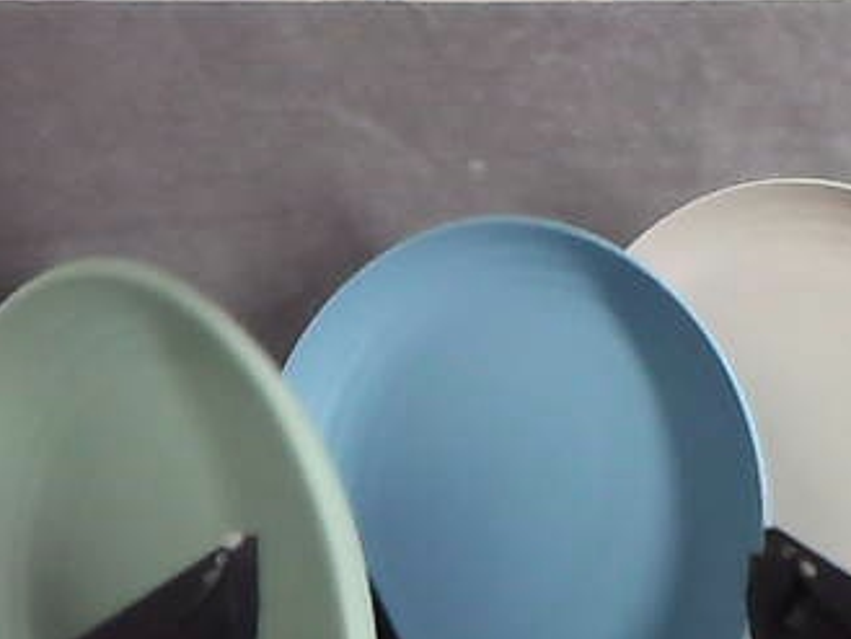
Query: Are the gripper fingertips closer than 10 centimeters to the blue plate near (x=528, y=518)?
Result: no
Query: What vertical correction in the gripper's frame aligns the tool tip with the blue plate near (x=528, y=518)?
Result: down 13.2 centimeters
